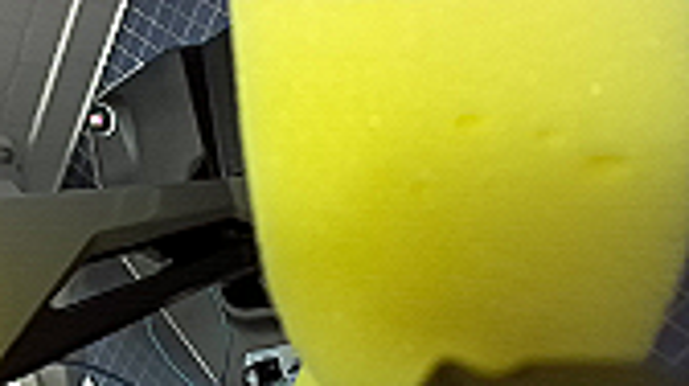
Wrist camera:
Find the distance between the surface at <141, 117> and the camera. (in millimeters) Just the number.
572
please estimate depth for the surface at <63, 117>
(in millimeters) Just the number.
954
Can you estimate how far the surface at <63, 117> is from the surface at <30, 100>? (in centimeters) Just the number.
9.8
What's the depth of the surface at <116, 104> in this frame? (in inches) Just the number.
23.1
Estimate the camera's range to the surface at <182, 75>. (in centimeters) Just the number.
53.8
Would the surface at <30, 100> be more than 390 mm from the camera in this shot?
yep
